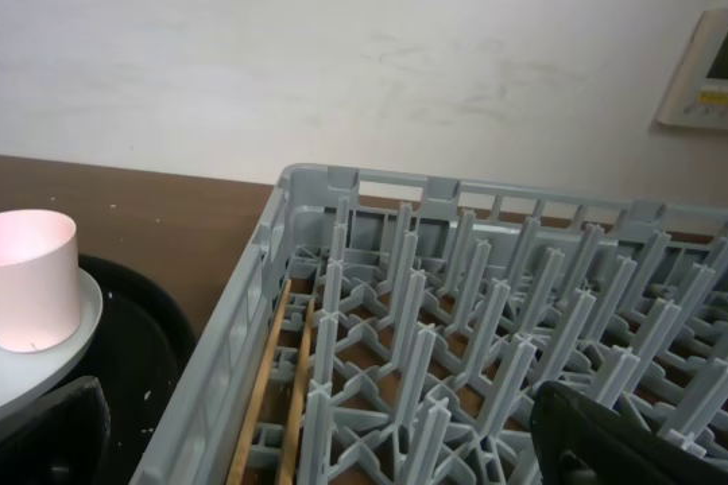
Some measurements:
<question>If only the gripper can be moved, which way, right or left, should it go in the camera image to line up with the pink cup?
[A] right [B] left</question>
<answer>[B] left</answer>
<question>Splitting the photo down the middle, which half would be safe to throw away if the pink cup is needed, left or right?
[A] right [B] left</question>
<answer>[A] right</answer>
